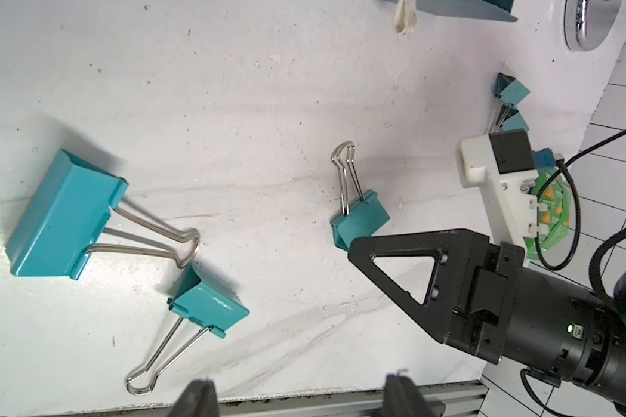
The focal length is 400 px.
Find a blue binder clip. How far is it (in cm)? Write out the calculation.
Pixel: (200, 302)
Edges: (141, 395), (220, 287)
Span in pixels = √((220 - 141)² + (395 - 287)²) = 134 px
True span ≈ 8.7 cm
Distance from the camera = focal length · true span / span in pixels = 400 · 8.7 / 134 = 26.0 cm
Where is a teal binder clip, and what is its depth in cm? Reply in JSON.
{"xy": [80, 192], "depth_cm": 18.3}
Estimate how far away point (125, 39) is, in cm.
19.5
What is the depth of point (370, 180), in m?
0.352
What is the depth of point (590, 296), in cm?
23.3
